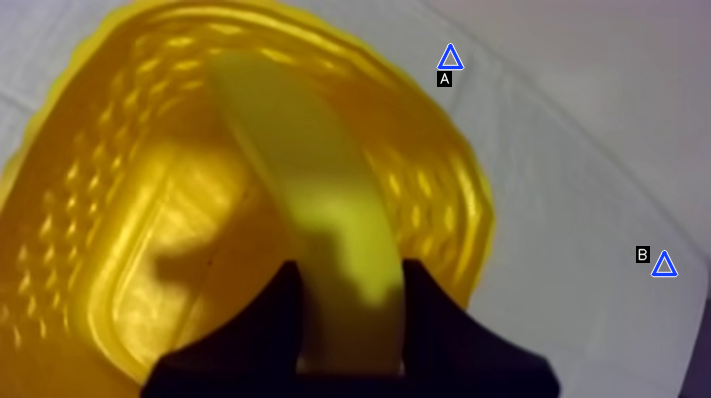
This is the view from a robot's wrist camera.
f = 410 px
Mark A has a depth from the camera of 29.7 cm.
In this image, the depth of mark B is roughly 40.3 cm.
